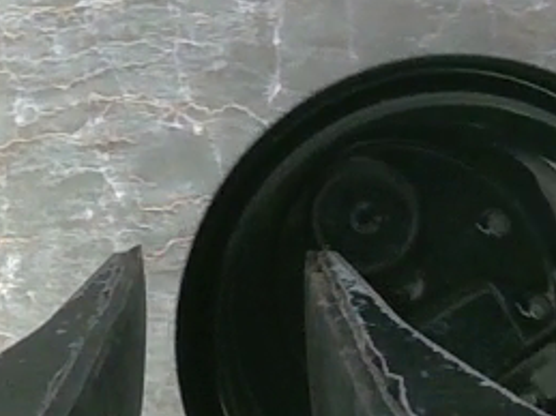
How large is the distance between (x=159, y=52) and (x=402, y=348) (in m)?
0.133

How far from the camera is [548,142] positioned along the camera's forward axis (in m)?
0.157

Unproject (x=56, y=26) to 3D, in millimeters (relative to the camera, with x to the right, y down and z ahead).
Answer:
(-52, -43, 216)

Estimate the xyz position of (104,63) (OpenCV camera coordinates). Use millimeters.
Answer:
(-41, -34, 217)

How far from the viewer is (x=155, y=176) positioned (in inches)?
8.67

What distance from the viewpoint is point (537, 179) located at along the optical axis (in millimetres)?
160

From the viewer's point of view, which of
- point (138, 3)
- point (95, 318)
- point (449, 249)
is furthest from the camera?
point (138, 3)

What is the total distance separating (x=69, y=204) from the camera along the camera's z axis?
0.720 feet

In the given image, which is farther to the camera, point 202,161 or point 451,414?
point 202,161

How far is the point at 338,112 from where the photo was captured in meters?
0.144

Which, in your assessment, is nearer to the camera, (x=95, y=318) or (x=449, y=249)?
(x=95, y=318)

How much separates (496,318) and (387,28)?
85 millimetres

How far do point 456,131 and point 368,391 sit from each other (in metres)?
0.074

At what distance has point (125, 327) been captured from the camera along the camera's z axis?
0.114 metres

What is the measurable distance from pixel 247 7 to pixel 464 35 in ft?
0.171

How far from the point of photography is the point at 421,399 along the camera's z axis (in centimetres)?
8.7

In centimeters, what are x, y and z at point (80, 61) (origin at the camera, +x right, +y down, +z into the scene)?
(-4.7, -3.5, 21.7)

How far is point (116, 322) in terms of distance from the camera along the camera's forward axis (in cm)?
11.0

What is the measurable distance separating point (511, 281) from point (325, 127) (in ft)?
0.150

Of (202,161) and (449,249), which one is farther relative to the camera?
(202,161)

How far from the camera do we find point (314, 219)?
153 millimetres

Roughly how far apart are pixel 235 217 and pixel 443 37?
97 mm

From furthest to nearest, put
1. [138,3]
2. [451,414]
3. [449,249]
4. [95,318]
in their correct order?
[138,3] > [449,249] > [95,318] > [451,414]
